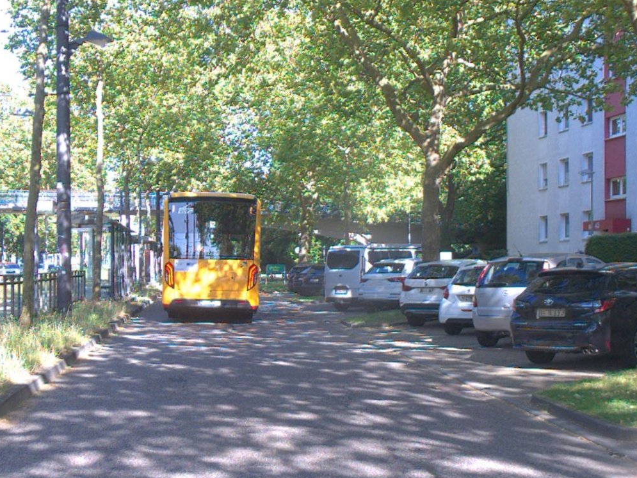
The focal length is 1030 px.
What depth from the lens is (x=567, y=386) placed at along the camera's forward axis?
1156 centimetres

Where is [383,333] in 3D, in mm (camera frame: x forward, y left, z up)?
(22081, -1356, -1906)

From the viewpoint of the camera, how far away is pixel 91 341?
17.9 m

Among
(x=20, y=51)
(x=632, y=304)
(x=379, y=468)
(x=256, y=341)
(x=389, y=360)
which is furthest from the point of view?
(x=20, y=51)

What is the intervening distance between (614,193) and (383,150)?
12.9 m

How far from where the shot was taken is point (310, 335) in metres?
21.8

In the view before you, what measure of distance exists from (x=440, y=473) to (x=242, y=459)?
152 centimetres

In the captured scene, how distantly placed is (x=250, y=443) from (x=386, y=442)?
47.0 inches

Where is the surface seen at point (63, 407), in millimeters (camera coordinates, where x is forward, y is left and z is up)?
(10402, 2615, -1655)

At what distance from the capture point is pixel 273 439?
9.07 metres

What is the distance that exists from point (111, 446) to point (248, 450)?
1.14 metres

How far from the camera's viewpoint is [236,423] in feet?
32.1

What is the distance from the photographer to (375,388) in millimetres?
12823

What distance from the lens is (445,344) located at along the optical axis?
19007 mm

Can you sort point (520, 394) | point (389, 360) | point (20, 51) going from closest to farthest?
point (520, 394) → point (389, 360) → point (20, 51)

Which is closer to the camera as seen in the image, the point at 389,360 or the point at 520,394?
the point at 520,394

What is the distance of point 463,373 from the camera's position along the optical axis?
14409 millimetres

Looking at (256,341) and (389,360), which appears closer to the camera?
(389,360)

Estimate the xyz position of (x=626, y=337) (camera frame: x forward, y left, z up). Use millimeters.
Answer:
(14631, -4201, -1296)

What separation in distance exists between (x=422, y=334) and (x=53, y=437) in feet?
45.2

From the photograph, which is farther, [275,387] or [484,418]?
[275,387]

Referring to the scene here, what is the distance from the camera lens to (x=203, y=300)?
2623 cm

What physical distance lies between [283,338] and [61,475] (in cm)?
1359
